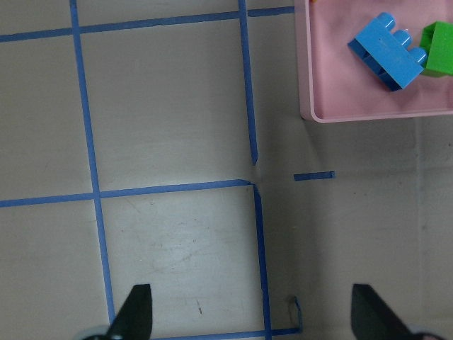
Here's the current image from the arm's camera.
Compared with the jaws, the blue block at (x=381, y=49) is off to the right.
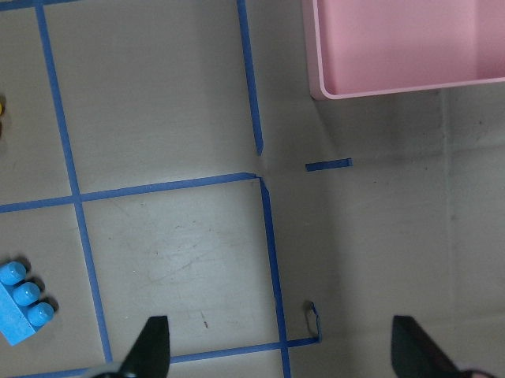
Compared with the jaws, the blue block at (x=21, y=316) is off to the left.
